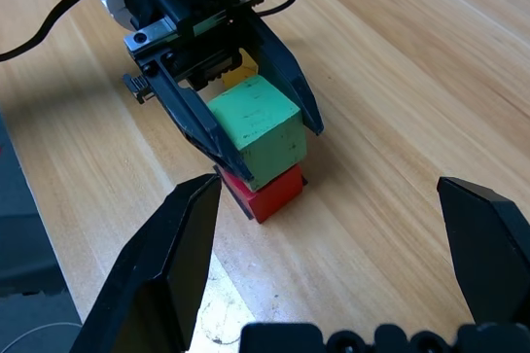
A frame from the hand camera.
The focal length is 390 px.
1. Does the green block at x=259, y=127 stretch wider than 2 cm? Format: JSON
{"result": true}
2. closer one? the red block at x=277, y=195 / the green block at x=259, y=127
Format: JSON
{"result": "green block"}
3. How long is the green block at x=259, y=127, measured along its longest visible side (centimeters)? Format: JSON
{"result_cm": 5.7}
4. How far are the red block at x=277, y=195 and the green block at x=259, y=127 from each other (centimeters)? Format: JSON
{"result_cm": 6.7}
